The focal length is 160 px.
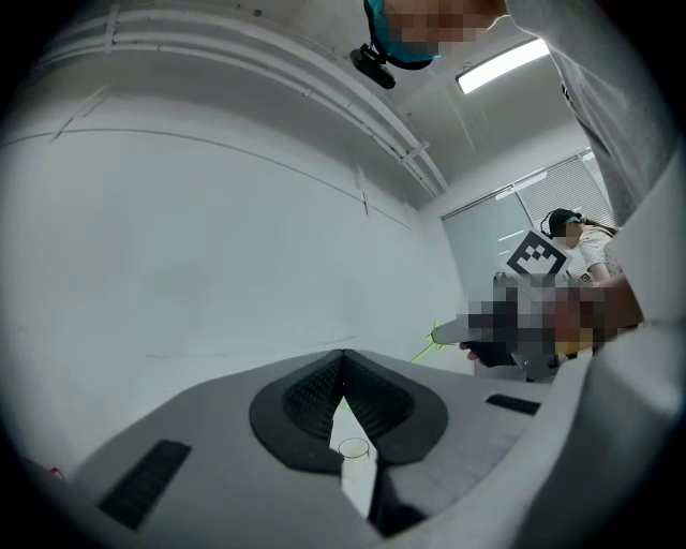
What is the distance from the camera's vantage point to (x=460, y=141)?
65.99 inches

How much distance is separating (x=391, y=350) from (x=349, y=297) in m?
0.499

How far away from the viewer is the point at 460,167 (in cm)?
172.1

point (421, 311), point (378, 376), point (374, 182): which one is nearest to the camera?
point (378, 376)

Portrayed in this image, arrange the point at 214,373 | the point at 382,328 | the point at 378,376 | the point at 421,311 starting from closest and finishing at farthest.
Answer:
the point at 378,376
the point at 214,373
the point at 382,328
the point at 421,311

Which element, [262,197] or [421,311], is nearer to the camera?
[262,197]

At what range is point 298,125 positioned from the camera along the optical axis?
111.6 centimetres

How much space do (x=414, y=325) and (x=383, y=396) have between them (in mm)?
1404

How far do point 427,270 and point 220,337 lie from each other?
193.2cm

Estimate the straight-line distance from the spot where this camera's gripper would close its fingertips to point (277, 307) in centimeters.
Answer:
62.5

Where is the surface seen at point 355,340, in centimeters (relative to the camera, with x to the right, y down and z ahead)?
(7.1, 37.9, 86.3)

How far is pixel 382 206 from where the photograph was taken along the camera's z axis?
4.899 feet

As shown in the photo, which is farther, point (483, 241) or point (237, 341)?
point (483, 241)

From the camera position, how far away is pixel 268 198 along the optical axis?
76.1cm

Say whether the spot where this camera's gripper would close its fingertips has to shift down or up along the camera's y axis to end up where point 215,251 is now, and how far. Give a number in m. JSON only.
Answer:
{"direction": "up", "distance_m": 0.139}

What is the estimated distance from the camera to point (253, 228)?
2.215 feet

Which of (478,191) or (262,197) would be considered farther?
(478,191)

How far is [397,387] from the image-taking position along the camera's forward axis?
64 mm

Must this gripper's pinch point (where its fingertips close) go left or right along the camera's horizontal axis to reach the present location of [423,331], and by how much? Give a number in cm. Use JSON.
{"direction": "right", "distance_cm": 74.6}

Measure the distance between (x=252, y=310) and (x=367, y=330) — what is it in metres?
0.649

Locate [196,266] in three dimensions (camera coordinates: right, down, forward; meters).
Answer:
(-0.551, -0.024, 0.490)

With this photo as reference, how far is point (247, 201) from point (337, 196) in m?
0.641

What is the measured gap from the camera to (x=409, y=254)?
62.23 inches

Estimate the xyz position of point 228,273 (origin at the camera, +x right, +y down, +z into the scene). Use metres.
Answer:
(-0.450, 0.004, 0.565)

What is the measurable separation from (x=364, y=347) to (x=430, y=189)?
2122 mm

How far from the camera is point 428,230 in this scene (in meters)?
2.065

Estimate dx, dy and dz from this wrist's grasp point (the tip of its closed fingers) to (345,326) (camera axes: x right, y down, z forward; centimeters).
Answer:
(0.9, 23.8, 74.1)
